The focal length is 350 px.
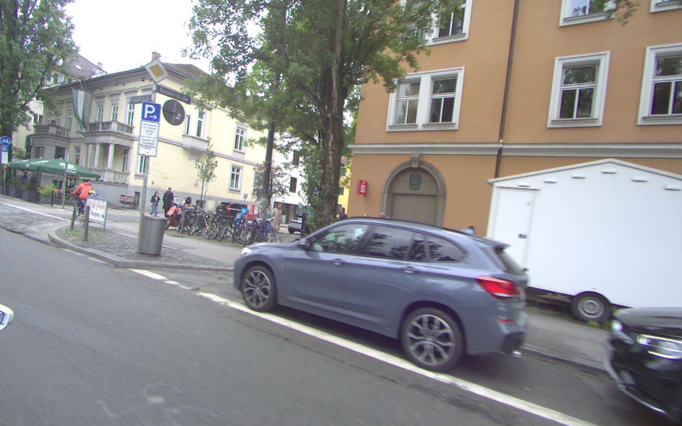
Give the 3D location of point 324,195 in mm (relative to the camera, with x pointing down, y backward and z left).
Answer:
(-811, -10900, 568)

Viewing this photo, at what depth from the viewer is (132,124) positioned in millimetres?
29347

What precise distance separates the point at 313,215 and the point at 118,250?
5.33 meters

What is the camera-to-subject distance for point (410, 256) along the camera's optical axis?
4357mm

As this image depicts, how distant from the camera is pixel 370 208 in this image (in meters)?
17.1

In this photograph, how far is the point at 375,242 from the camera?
182 inches

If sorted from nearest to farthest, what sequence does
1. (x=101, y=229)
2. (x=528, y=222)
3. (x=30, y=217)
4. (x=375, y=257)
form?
(x=375, y=257), (x=528, y=222), (x=101, y=229), (x=30, y=217)

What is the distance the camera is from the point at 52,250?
790 cm

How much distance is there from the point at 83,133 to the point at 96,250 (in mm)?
28535

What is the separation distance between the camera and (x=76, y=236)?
31.1 ft

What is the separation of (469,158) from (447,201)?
193cm

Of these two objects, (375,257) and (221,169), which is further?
(221,169)

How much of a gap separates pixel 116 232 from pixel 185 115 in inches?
225

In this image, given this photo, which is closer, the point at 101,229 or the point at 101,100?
the point at 101,229

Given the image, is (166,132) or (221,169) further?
(221,169)

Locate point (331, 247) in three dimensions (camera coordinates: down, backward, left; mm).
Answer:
(345, -5066, 154)

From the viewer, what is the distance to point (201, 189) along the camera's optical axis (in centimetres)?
3141

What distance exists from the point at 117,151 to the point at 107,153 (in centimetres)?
194

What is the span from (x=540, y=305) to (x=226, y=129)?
102ft

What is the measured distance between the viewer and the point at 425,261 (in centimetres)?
411

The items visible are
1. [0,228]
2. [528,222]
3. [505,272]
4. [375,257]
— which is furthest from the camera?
[0,228]

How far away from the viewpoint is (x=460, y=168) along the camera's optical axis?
1492 centimetres

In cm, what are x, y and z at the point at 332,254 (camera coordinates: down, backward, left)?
(41, -474, 14)
